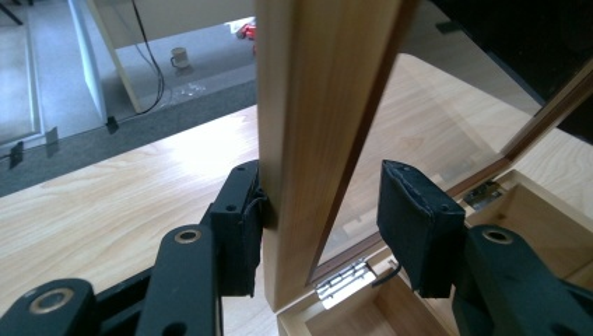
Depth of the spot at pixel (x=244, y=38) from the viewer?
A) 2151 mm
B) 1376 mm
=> A) 2151 mm
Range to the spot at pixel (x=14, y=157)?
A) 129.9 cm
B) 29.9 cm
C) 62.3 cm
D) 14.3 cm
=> A) 129.9 cm
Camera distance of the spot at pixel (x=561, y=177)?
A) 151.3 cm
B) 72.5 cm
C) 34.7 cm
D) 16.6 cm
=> C) 34.7 cm
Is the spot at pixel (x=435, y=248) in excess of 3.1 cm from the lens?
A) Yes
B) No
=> A) Yes
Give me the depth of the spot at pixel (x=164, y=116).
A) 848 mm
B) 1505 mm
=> B) 1505 mm
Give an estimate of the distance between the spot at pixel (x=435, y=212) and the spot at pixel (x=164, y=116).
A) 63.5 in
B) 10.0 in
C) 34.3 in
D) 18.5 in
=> A) 63.5 in
